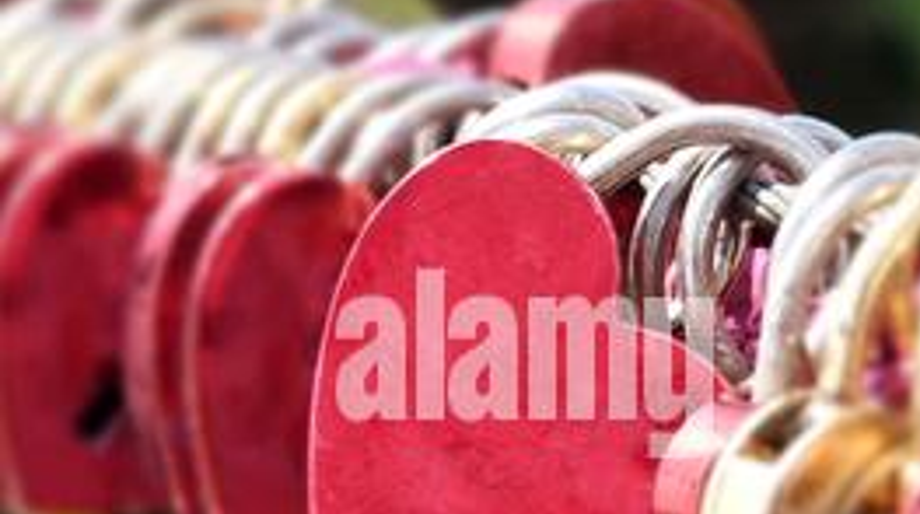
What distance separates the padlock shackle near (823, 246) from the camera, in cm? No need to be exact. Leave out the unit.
49

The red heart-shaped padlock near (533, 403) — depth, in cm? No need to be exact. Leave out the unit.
50

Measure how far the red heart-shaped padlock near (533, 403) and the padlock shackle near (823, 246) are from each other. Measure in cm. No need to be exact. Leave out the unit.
4

